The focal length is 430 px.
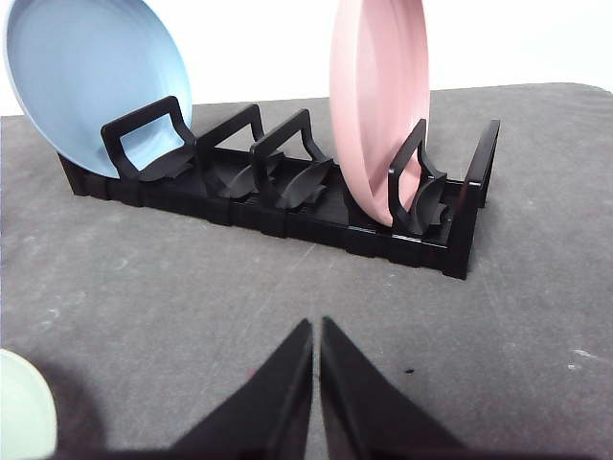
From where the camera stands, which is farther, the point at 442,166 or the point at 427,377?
the point at 442,166

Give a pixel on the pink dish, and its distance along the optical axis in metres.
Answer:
[378,96], 0.363 metres

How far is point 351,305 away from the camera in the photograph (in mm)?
301

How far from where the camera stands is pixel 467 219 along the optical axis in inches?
11.54

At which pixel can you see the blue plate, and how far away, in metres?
[87, 80], 0.430 metres

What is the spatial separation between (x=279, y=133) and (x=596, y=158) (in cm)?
34.4

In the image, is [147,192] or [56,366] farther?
[147,192]

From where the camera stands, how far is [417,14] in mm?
378

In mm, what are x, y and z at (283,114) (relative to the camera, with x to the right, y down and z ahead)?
(-46, -170, 644)

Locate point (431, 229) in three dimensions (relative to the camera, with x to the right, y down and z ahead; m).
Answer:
(0.095, 0.001, 0.353)

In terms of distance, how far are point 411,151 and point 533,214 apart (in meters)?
0.130

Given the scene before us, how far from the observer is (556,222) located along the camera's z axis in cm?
37.0

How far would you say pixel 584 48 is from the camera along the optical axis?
660mm

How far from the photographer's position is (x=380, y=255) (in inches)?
13.38

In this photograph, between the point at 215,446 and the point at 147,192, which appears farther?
the point at 147,192

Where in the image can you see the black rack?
[288,205]

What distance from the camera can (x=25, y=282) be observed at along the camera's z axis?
0.343m

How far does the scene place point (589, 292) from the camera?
29.8cm

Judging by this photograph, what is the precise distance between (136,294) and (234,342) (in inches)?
3.74

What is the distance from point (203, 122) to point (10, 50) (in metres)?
0.296
